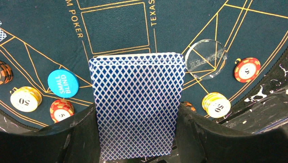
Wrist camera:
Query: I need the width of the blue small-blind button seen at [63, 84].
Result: Roughly 5.1 cm
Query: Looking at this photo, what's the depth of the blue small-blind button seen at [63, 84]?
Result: Roughly 23.8 cm
